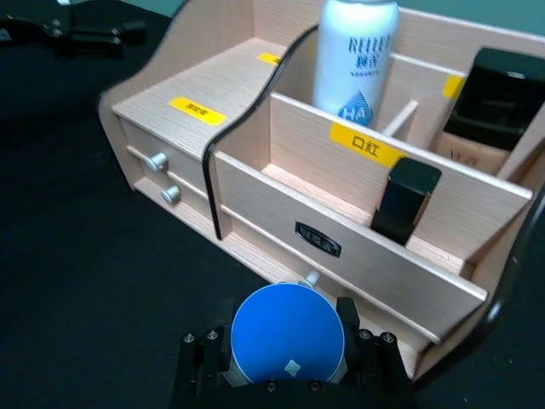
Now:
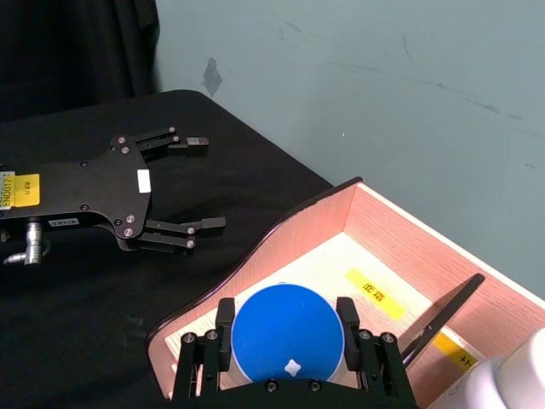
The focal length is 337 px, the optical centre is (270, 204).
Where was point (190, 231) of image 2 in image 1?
[114, 32]
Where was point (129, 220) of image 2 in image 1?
[55, 23]
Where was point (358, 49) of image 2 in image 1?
out of view
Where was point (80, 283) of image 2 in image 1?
[34, 142]
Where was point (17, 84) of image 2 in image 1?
out of view
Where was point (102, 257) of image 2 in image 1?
[50, 123]
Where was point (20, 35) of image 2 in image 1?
out of view
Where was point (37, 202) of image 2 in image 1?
out of view
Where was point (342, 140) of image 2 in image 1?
out of view
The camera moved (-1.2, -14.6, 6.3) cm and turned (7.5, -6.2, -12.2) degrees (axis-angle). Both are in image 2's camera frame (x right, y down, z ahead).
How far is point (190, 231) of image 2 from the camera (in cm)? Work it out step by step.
In image 1: (114, 32)
Lens distortion: small
Corrected for the turn = (114, 32) rotated by (-7.5, 6.2, 12.2) degrees = (195, 67)
Disparity in y = 67 - 231 = -164 px
Pixels from centre = 67 - 204 = -137 px
Depth = (focal length * move down - pixels from centre * move ahead) / disparity = (337 * (-14.6) - (-137) * 6.3) / (-164) = (-4920.2 - (-863.1)) / (-164) = -4057.1 / (-164) = 24.7 cm
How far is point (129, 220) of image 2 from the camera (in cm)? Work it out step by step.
In image 1: (55, 23)
Lens distortion: small
Corrected for the turn = (55, 23) rotated by (-7.5, 6.2, 12.2) degrees = (147, 52)
Disparity in y = 52 - 220 = -168 px
Pixels from centre = 52 - 204 = -152 px
Depth = (focal length * move down - pixels from centre * move ahead) / disparity = (337 * (-14.6) - (-152) * 6.3) / (-168) = (-4920.2 - (-957.6)) / (-168) = -3962.6 / (-168) = 23.6 cm
